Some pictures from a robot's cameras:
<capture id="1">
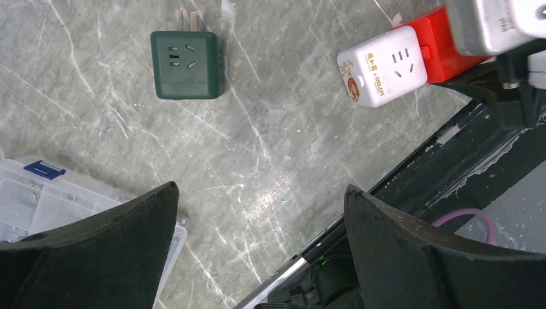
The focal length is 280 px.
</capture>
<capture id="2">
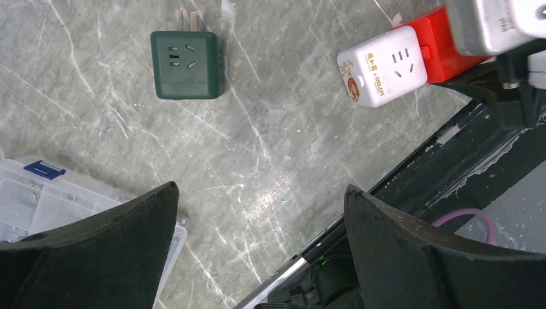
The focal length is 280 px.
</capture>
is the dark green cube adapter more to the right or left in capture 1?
Left.

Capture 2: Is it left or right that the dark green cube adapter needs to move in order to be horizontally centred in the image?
Right.

